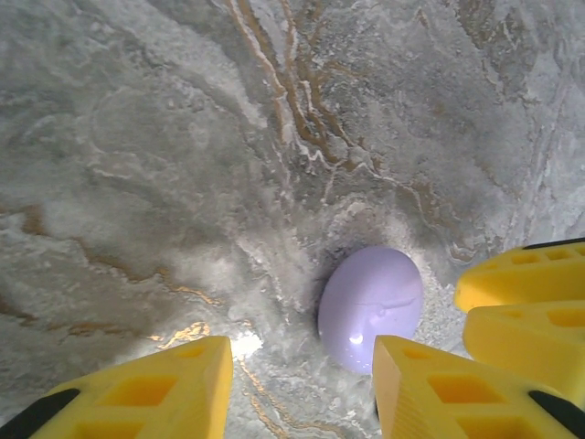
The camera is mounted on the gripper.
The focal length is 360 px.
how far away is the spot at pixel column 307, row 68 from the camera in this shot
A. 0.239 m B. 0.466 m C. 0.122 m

C.

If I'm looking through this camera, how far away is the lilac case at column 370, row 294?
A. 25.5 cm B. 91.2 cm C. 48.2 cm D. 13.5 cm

D.

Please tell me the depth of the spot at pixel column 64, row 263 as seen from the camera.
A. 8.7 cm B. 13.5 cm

A.

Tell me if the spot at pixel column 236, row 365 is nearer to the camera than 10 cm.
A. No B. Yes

A.

